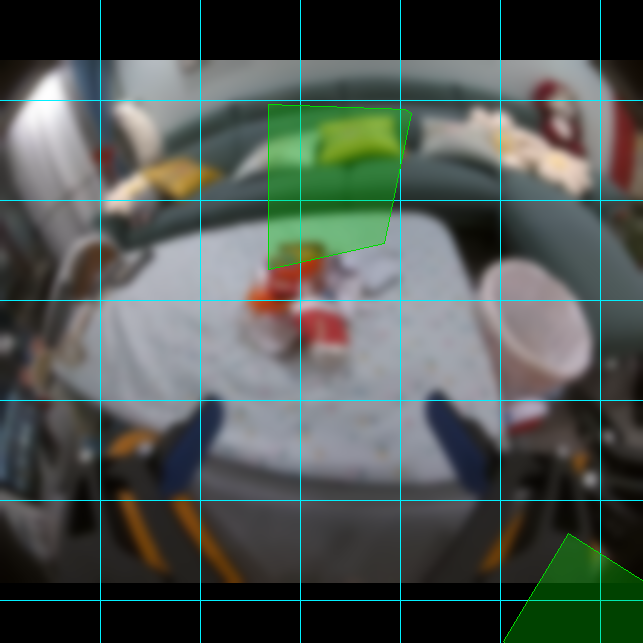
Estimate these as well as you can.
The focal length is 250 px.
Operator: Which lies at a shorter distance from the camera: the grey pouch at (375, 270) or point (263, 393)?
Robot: point (263, 393)
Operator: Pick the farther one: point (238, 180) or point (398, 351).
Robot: point (238, 180)
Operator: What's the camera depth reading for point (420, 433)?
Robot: 26.1cm
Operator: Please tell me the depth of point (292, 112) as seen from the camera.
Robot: 114.1cm
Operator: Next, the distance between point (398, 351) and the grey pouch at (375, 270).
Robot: 17.2cm
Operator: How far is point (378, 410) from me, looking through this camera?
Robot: 29.2cm
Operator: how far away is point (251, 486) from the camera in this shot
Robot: 25.1cm
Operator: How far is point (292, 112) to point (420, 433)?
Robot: 172.5cm
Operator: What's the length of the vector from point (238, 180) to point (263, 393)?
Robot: 115.8cm
